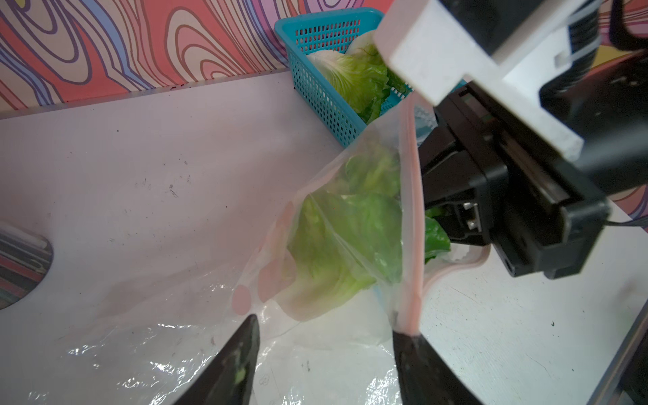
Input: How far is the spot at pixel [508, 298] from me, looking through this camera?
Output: Approximately 0.342 metres.
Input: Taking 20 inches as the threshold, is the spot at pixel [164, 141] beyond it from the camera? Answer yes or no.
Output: No.
